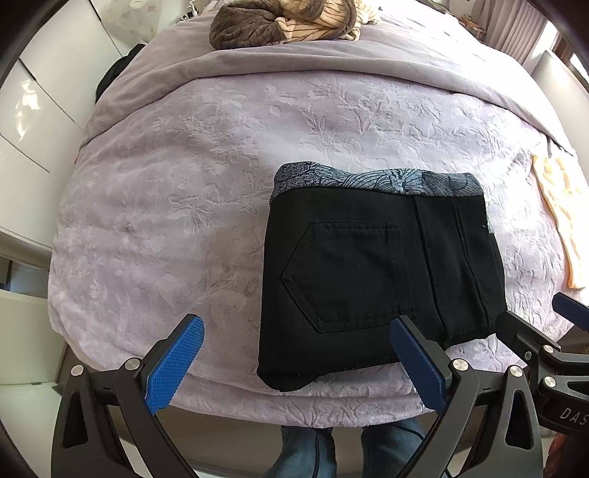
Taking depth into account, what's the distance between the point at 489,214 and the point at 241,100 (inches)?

18.4 in

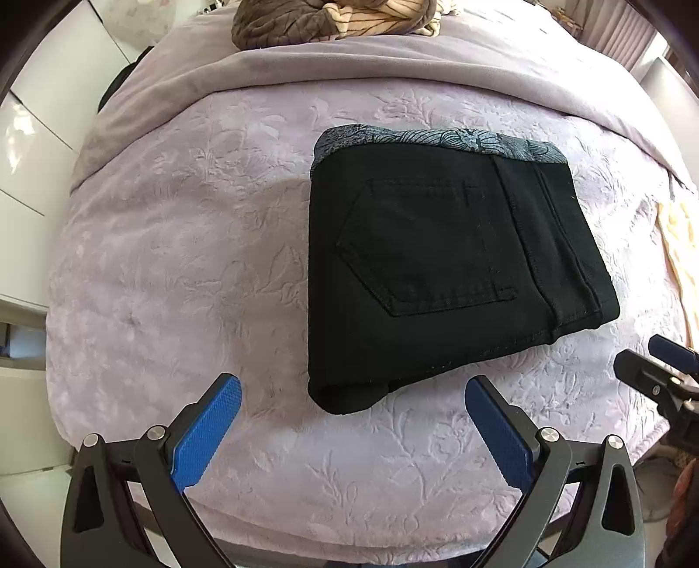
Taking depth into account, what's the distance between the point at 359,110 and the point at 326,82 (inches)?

3.5 in

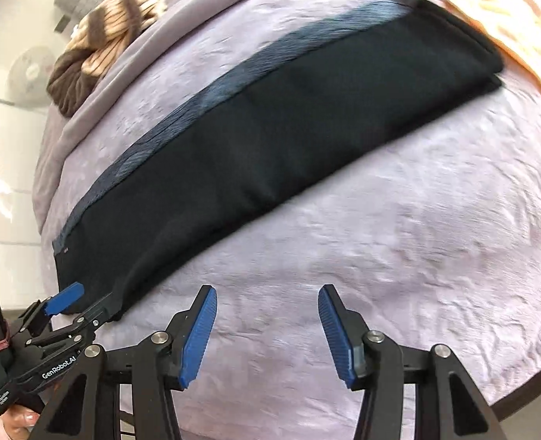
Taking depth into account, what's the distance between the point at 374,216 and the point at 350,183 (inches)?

1.4 in

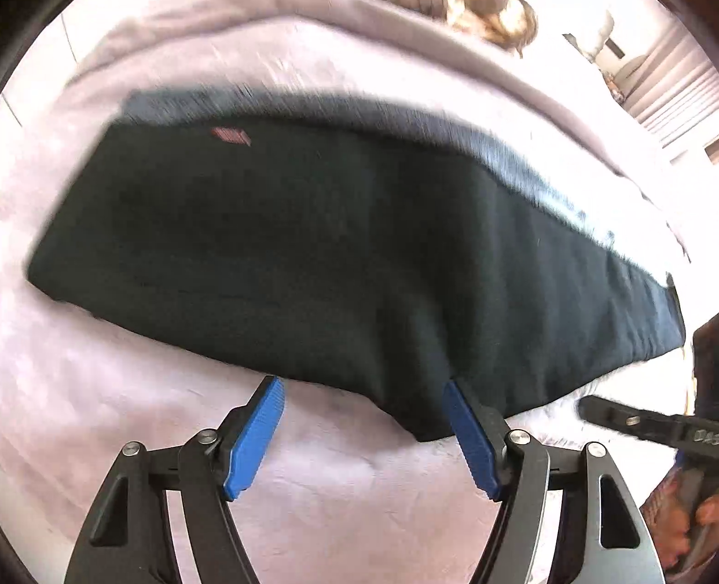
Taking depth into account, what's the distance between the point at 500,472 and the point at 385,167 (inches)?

6.8 in

